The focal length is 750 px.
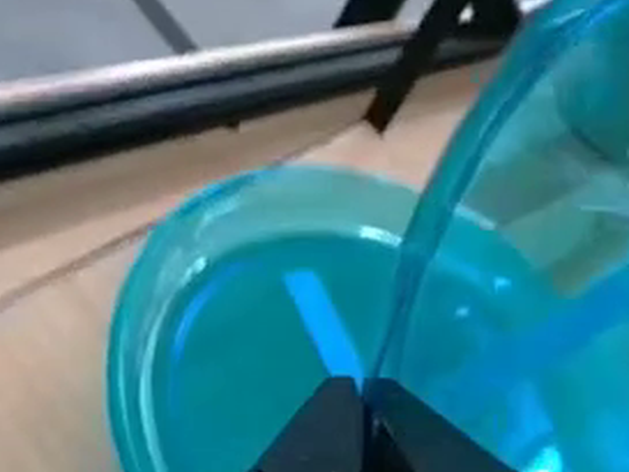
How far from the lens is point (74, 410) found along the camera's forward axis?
0.17 metres

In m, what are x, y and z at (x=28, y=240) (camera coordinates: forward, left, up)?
(0.241, 0.093, -0.002)

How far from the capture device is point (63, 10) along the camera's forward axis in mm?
1606

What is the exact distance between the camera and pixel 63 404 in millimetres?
167

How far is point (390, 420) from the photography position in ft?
0.29

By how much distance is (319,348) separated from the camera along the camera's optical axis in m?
0.20

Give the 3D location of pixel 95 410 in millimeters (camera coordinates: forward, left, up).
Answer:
(169, 51, -41)

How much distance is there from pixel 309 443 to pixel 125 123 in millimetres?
212

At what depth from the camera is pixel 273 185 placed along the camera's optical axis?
21.9 centimetres

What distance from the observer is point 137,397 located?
16.5cm

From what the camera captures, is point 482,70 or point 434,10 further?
point 482,70

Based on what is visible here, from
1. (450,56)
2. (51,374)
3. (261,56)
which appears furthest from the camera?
(450,56)

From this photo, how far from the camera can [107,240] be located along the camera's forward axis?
0.25 m

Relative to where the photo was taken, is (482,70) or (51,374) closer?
(51,374)

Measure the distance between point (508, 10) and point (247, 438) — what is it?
34.2cm

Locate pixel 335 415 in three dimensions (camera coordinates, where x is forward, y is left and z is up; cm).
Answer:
(8.9, -0.2, -2.2)

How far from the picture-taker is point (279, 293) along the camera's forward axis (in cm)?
20.0

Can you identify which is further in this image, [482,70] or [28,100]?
[482,70]

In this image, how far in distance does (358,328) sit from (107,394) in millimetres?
71

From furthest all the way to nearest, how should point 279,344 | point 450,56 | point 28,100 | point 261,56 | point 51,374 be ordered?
1. point 450,56
2. point 261,56
3. point 28,100
4. point 279,344
5. point 51,374

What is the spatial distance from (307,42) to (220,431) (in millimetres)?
219

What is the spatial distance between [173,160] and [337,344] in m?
0.12

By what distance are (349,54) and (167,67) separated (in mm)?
99
